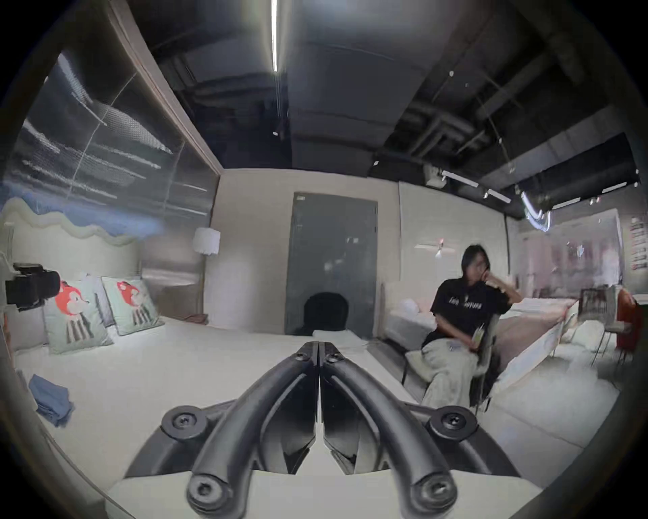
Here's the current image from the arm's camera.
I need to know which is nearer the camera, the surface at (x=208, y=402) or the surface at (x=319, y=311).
The surface at (x=208, y=402)
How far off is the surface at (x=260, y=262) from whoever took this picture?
Approximately 291 centimeters
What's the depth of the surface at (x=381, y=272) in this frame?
Approximately 314 centimeters
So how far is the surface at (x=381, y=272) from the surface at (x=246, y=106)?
Approximately 375 centimeters
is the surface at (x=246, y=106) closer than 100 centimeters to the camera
No
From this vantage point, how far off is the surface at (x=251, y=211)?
Approximately 298 centimeters
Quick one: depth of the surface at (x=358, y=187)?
Approximately 324 centimeters
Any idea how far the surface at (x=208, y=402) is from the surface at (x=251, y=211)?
Approximately 296 centimeters
